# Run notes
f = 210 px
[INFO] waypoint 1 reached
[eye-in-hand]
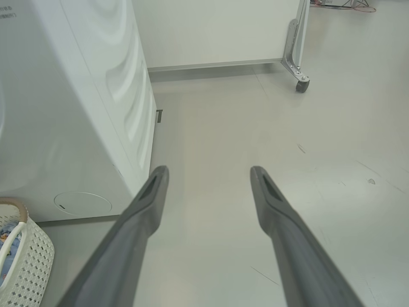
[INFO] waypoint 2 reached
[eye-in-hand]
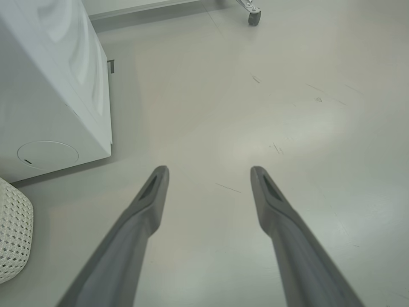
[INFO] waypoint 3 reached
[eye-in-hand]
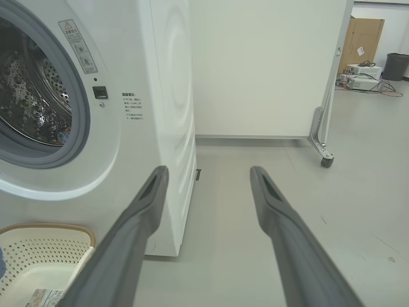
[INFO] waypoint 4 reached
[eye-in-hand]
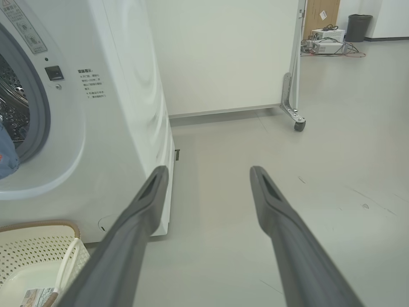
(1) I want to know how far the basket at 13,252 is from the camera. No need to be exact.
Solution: 20 inches
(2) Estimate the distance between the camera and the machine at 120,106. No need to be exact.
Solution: 13 inches
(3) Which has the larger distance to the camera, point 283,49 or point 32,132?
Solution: point 283,49
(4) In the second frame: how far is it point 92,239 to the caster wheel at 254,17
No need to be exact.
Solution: 37 inches
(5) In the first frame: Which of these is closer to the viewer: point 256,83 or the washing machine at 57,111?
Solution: the washing machine at 57,111
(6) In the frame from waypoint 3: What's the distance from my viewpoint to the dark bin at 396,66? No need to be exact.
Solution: 85 inches
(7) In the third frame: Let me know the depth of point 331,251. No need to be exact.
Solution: 24 inches
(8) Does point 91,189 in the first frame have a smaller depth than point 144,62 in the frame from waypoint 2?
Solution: yes
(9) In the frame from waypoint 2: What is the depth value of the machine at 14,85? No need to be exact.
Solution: 11 inches
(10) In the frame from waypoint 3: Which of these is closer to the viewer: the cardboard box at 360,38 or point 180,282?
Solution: point 180,282
